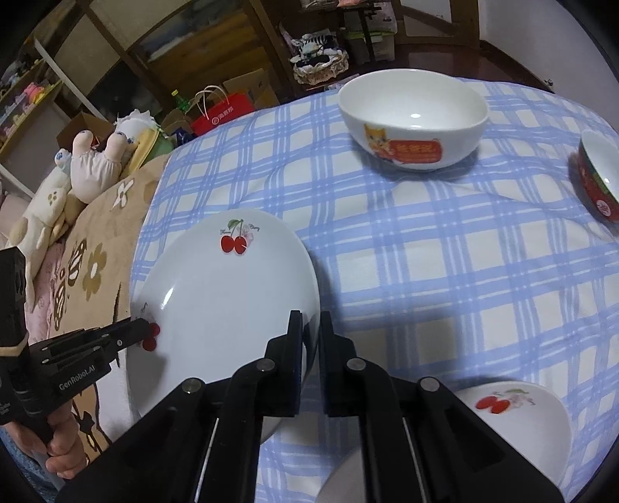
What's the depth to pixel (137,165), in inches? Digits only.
22.0
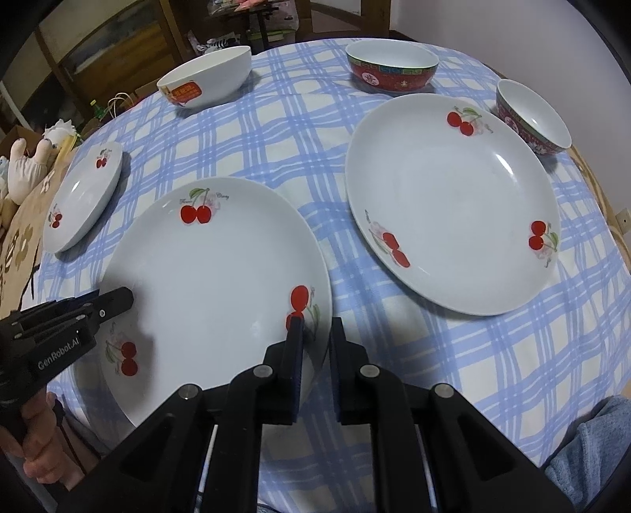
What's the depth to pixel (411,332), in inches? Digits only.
5.4
